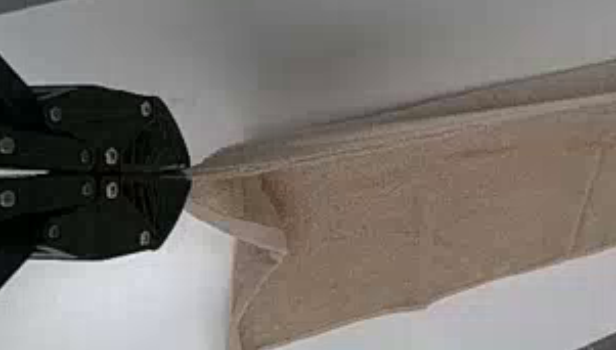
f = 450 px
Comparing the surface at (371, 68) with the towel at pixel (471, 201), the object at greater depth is the towel at pixel (471, 201).
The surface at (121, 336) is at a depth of 37 cm.
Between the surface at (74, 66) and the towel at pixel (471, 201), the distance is 32 cm.
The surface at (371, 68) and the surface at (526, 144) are 17 cm apart.
